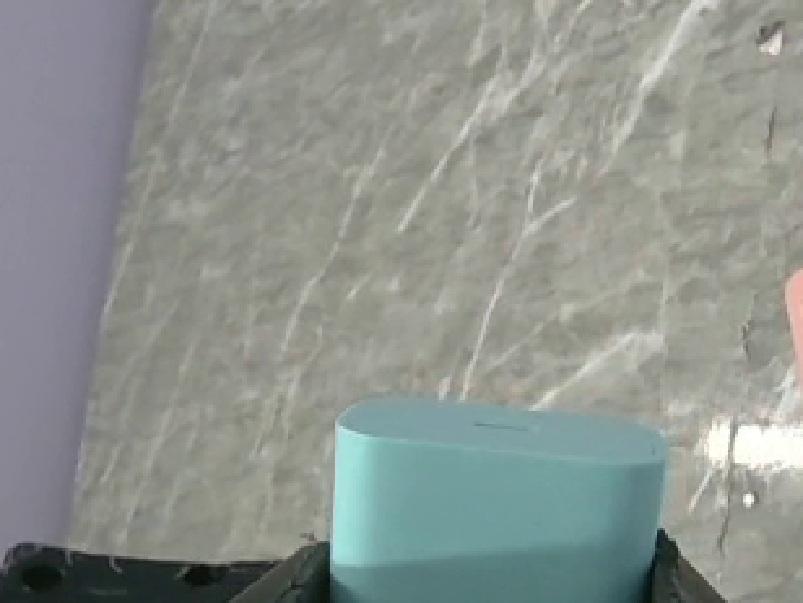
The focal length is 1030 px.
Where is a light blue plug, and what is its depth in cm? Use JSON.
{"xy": [497, 580], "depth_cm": 12.7}
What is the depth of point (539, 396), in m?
0.406
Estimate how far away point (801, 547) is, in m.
0.320
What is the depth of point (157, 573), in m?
0.215
